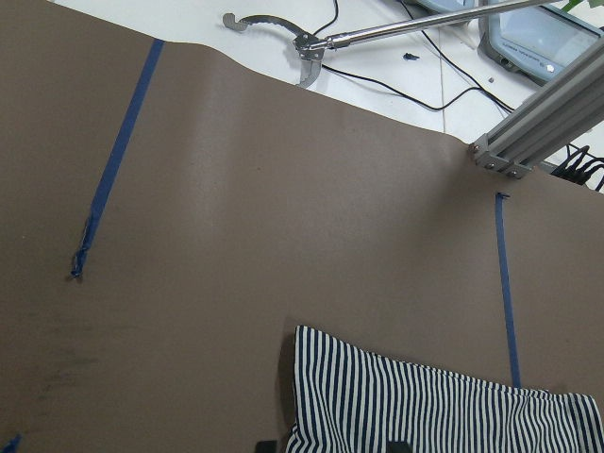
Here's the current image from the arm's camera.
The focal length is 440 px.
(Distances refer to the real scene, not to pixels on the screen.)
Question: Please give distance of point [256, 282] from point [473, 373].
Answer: About 21.9 cm.

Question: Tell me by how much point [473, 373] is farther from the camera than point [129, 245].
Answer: About 5.9 cm.

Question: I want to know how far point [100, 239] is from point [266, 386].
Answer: About 17.2 cm.

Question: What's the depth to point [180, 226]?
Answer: About 36.8 cm.

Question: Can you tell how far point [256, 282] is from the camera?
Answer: About 37.1 cm.

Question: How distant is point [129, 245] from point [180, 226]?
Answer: About 4.3 cm.

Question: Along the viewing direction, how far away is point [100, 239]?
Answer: About 34.2 cm.

